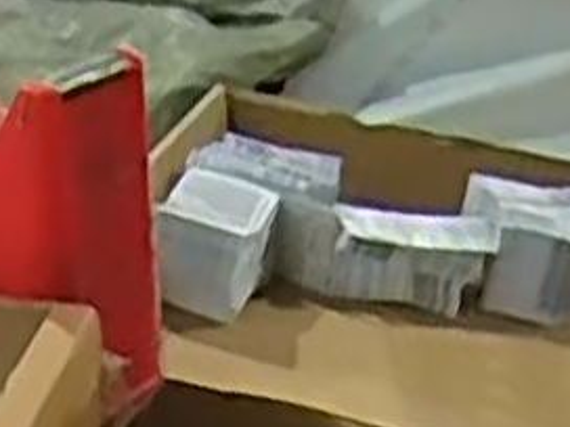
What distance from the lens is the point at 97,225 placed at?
399 mm

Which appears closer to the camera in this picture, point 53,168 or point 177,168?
point 53,168

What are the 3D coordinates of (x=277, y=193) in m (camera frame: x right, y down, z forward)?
(-0.004, -0.011, 0.844)

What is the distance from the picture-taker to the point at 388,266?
0.837 m

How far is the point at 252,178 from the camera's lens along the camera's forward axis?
0.857 m

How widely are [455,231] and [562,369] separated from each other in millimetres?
105

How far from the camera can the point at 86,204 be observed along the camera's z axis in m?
0.396

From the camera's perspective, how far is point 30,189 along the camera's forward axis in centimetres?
38.7

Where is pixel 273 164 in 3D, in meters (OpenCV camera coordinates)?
(-0.007, -0.028, 0.867)

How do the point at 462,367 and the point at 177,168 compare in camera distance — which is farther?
the point at 177,168

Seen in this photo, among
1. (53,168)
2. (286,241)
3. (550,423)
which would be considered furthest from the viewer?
(286,241)

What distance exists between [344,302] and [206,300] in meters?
0.102

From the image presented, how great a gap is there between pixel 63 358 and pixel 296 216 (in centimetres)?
47.8

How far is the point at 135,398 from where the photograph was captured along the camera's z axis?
1.407 ft

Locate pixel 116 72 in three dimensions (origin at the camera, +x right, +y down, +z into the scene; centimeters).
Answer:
(-4.4, -3.7, 39.6)

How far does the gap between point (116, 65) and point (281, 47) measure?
970 millimetres

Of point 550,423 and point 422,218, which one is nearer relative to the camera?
point 550,423

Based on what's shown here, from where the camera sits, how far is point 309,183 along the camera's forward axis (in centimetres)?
86.4

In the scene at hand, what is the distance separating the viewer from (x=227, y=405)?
617mm

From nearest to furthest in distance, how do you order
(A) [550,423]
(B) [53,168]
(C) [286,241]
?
(B) [53,168] → (A) [550,423] → (C) [286,241]

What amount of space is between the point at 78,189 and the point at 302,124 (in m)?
0.585

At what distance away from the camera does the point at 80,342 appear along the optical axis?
0.384 metres

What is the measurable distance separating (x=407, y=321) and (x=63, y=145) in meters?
0.474
